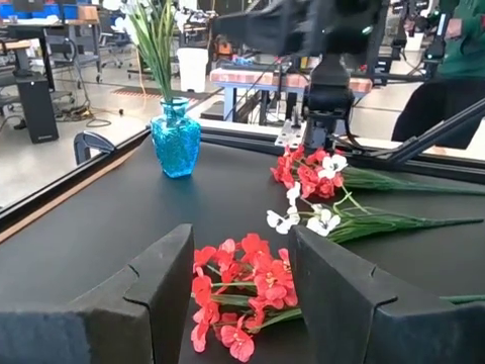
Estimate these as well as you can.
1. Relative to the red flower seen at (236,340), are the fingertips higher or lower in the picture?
higher
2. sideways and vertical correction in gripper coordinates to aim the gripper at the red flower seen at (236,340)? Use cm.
right 0.6 cm, then down 14.7 cm
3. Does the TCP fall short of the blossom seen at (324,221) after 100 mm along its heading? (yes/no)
yes
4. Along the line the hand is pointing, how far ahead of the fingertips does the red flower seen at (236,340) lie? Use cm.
10.4 cm
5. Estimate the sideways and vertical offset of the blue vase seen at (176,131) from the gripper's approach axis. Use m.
left 0.073 m, then down 0.043 m
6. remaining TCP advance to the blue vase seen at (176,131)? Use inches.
16.5 in
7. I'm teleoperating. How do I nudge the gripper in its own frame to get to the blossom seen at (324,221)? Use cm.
right 11.3 cm, then down 11.1 cm, then forward 23.9 cm
